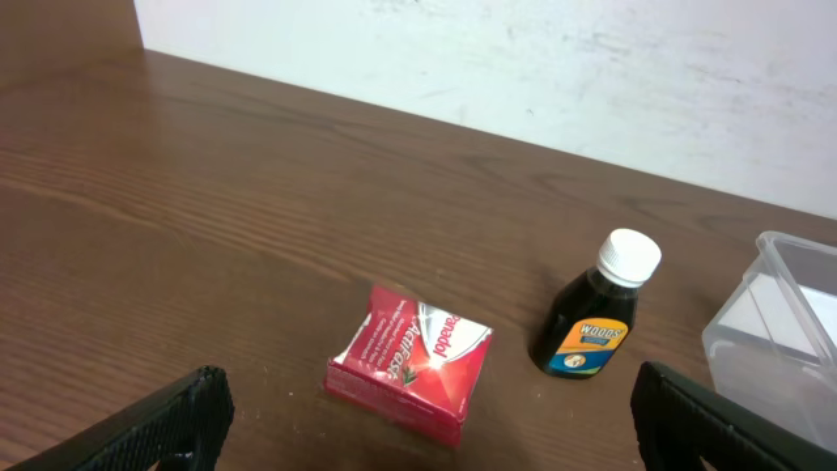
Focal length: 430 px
### To bring the small dark bottle to the red box near [412, 360], is the motion to the right or to the left in the image?
A. right
B. left
B. left

### Is the width of the small dark bottle larger than 2.3cm?
A. No
B. Yes
B. Yes

### Considering the gripper fingers open to 4cm, is the red box near [412, 360] narrow enough to fit between them?
A. No
B. Yes
A. No

